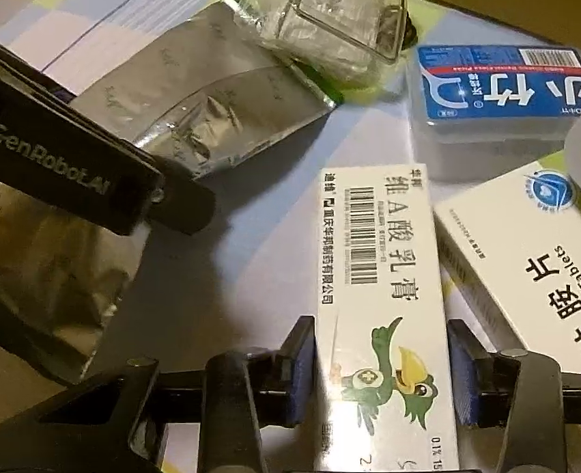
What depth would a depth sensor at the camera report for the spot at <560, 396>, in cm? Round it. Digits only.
7
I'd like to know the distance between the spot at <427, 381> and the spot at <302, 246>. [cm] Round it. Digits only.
10
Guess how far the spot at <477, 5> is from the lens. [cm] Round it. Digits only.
26
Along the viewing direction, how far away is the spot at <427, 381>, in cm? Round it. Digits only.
11
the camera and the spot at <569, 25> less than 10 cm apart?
No
